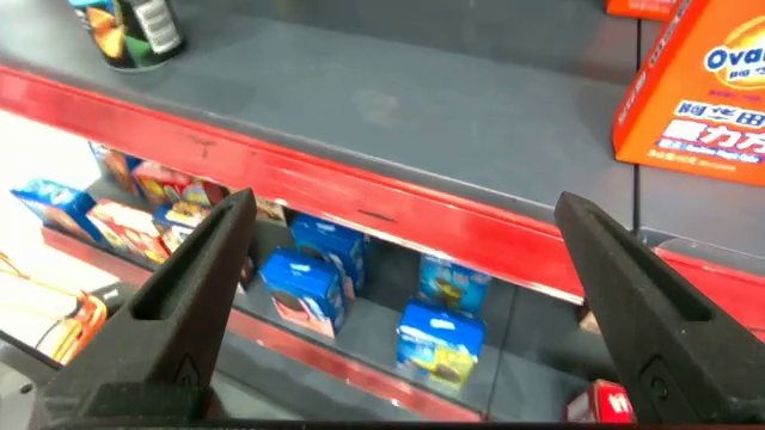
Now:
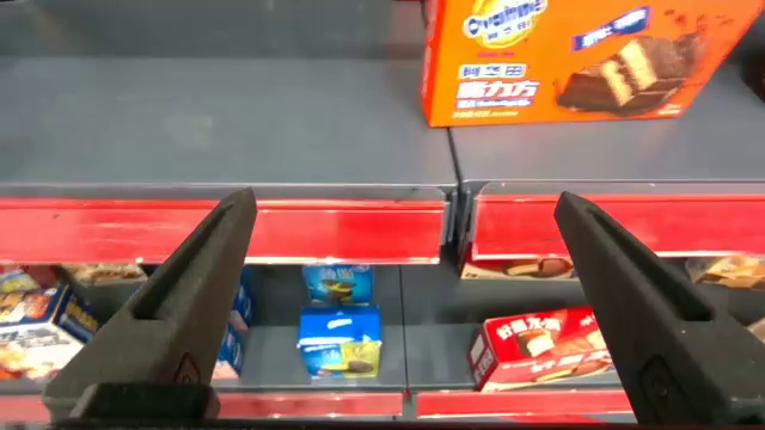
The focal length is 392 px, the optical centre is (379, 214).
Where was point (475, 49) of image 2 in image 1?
[708, 85]
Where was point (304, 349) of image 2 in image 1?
[401, 335]
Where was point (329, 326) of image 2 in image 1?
[431, 323]
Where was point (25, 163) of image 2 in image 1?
[244, 105]
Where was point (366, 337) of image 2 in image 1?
[463, 348]
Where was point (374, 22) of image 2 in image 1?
[578, 34]
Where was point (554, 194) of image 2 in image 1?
[754, 274]
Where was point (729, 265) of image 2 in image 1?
out of view
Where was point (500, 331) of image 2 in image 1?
[612, 399]
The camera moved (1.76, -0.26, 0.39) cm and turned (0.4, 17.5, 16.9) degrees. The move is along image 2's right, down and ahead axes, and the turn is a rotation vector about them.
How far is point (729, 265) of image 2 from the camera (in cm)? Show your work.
Match in image 1: out of view, so can't triangulate
Estimated depth ≈ 60.1 cm
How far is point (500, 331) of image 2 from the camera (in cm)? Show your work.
Match in image 1: (612, 399)
Lens distortion: small
Without the rotation = (612, 399) rotated by (-0.4, -17.5, -16.9) degrees = (509, 328)
Shift in x = 509 - 500 = 9 px, too small to triangulate
Estimated depth ≈ 51.1 cm
